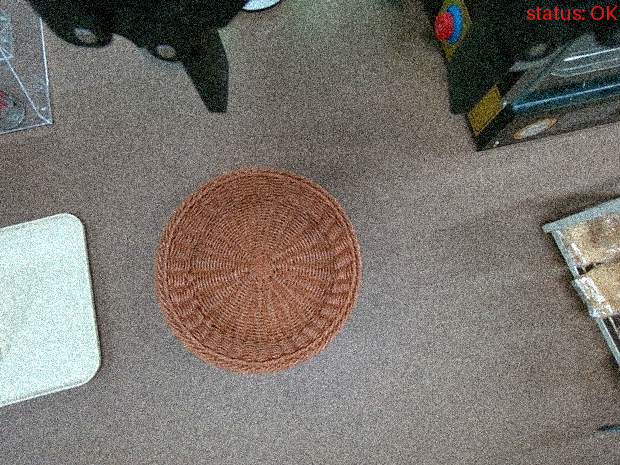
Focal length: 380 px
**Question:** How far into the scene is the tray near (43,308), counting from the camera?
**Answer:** It's roughly 0.570 m from the lens.

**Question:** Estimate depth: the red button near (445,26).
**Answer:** Close to 0.614 m.

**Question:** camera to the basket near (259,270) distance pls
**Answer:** The camera is 0.574 m from the basket near (259,270).

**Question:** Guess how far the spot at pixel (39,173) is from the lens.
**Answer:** Around 0.619 m.

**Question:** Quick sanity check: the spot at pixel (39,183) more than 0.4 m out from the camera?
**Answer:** yes

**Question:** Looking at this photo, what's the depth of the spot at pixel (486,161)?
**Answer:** Looks like 0.631 m.

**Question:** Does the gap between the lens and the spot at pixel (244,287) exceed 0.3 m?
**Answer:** yes

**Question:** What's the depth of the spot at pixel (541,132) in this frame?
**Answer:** Maybe 0.606 m.

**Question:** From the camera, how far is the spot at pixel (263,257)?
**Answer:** 0.579 m or so.

